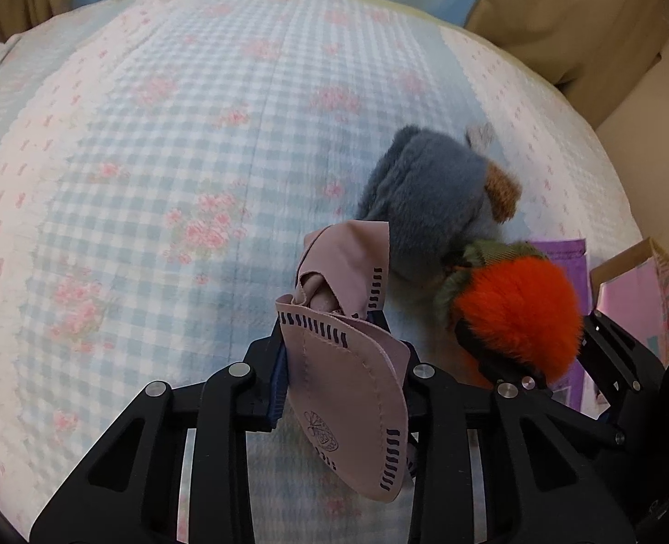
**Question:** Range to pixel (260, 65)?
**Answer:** About 22.0 cm.

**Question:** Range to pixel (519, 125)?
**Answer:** About 31.2 cm.

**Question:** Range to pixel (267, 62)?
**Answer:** About 22.4 cm.

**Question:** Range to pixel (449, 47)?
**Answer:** About 34.5 cm.

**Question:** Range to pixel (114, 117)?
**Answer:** About 16.4 cm.

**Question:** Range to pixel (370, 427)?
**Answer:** About 7.5 cm.

